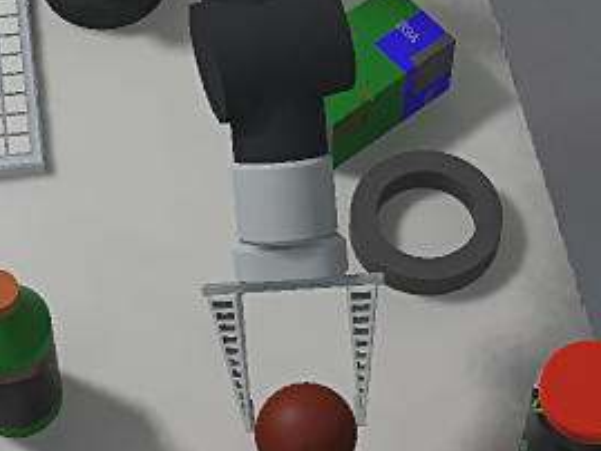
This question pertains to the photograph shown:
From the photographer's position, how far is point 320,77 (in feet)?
4.483

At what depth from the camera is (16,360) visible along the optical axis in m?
1.466

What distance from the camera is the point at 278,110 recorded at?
1.365 meters

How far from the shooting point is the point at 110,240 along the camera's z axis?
1.647 meters

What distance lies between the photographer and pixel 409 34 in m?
1.673

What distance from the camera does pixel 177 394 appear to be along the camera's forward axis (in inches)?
62.17
